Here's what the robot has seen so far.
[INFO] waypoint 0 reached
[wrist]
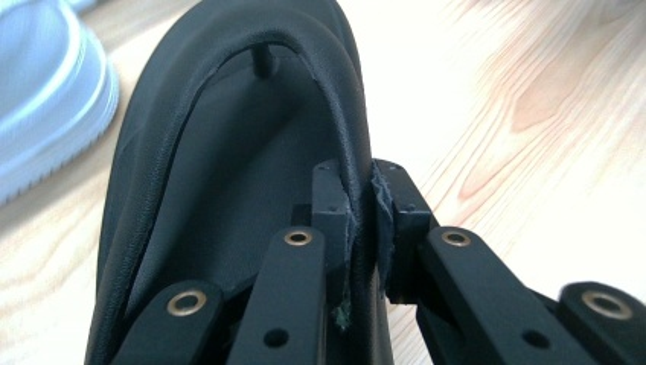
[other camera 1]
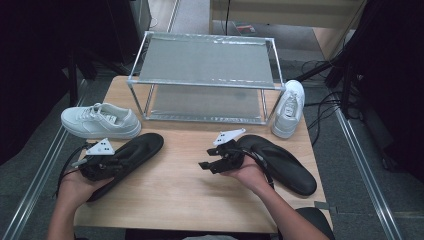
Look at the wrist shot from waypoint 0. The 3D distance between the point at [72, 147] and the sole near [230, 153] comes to 7.6 centimetres.
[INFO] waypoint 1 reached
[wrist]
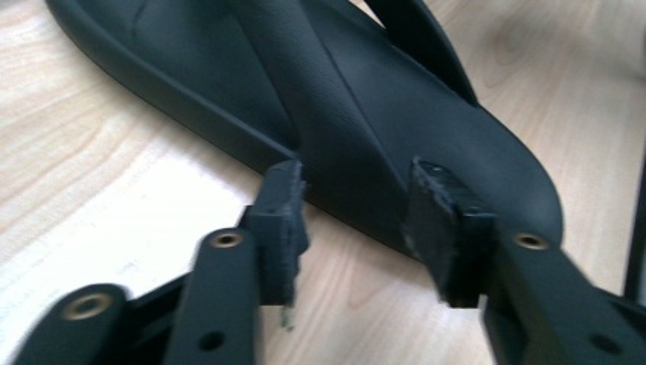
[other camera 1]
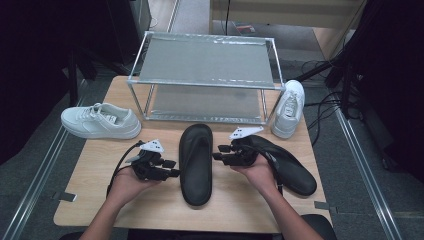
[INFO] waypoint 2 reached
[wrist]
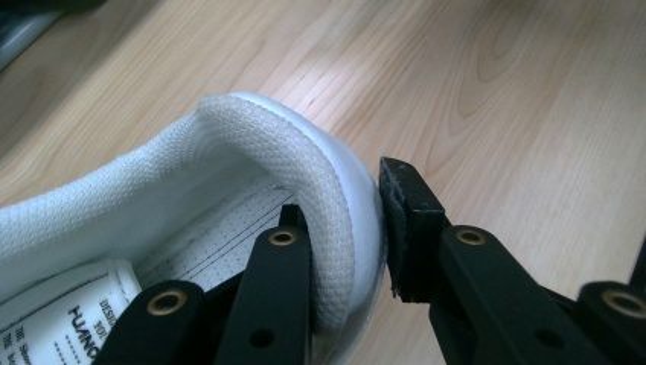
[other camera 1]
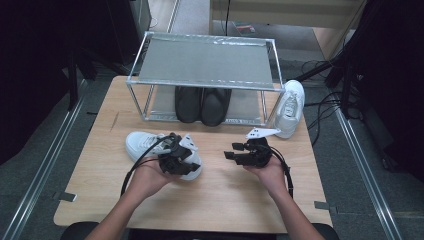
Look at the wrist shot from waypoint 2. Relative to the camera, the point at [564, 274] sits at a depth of 18.4 centimetres.
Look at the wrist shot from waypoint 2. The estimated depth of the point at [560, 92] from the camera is 21.3 centimetres.
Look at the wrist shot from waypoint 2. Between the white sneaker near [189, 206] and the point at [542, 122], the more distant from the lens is the point at [542, 122].
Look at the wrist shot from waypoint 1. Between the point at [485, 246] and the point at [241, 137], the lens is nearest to the point at [485, 246].
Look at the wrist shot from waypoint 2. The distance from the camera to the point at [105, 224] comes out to 10.6 centimetres.
